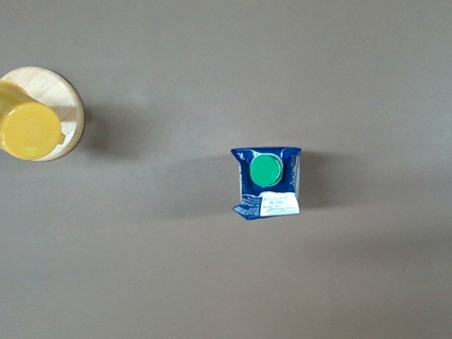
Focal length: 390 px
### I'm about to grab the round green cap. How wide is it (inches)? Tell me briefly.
Maybe 1.2 inches.

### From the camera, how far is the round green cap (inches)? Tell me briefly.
About 14.8 inches from the camera.

